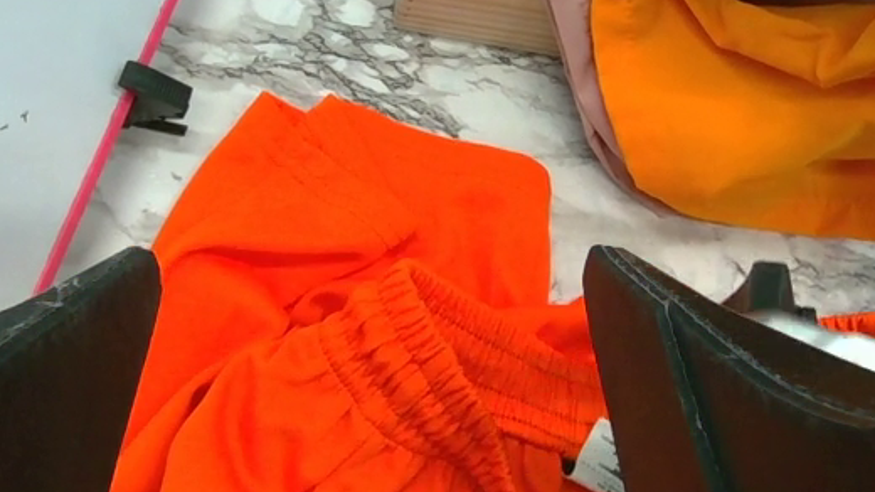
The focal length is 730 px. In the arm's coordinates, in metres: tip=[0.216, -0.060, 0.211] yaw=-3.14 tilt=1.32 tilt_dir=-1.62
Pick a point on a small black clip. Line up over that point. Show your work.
Small black clip: pixel (164, 95)
Where the gripper would land: (312, 388)
Gap right in the picture ≈ -0.074 m
Gap up in the picture ≈ 0.125 m
Picture right, in the arm's axes = (cos(yaw), sin(yaw)) = (cos(-3.14), sin(-3.14)) = (-1.000, -0.002)
Picture up, in the arm's axes = (-sin(yaw), cos(yaw)) = (0.002, -1.000)
Move = gap right × picture right + gap up × picture up = -0.074 × (-1.000, -0.002) + 0.125 × (0.002, -1.000) = (0.074, -0.125) m
Target = tip + move = (0.216, -0.060) + (0.074, -0.125) = (0.290, -0.185) m
Distance to move = √(0.074² + (-0.125)²) = 0.145 m
Already lined up (within 0.02 m)? 0.145 ≥ 0.02, so no
